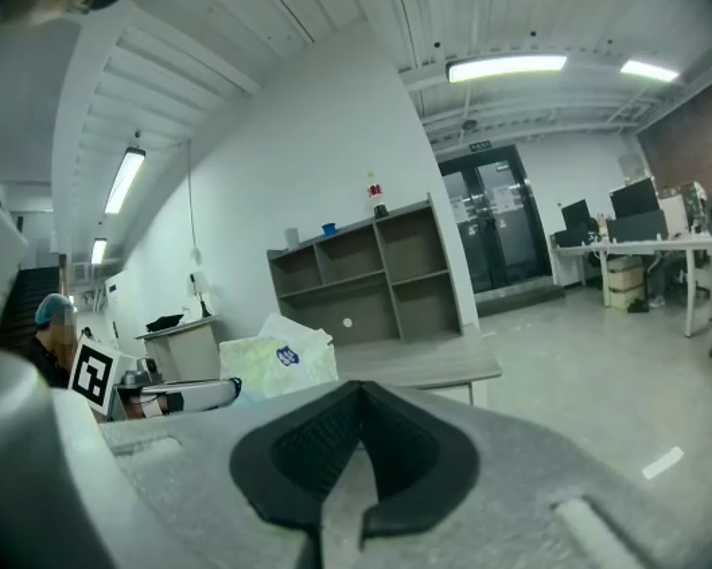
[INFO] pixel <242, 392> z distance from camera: 202 millimeters
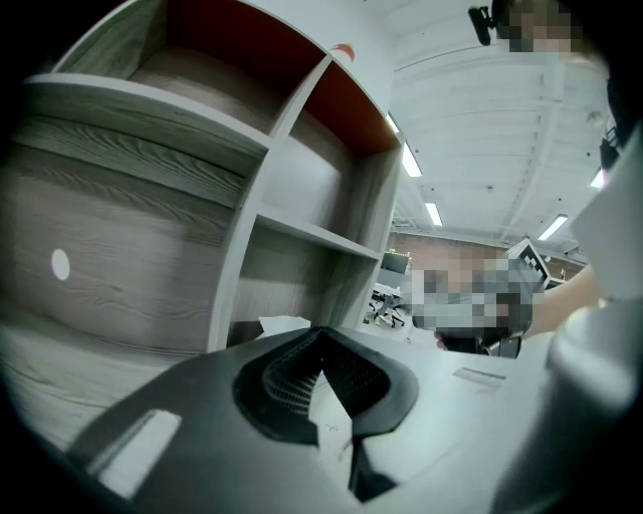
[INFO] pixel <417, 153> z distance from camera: 1907 millimeters
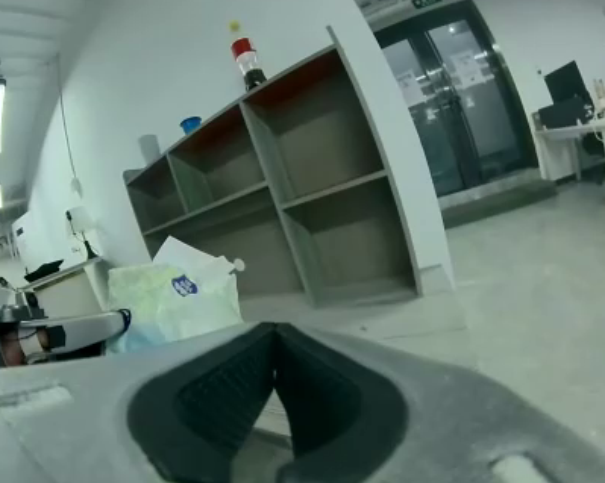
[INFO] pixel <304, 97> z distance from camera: 533 millimeters
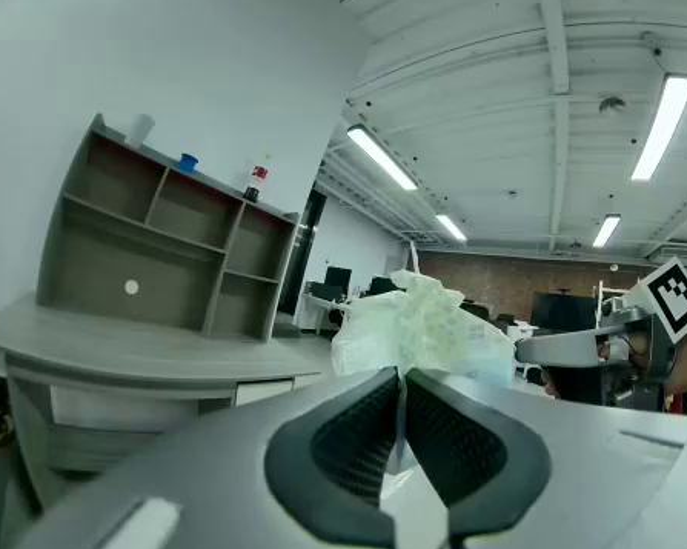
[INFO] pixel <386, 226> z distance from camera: 5024 millimeters
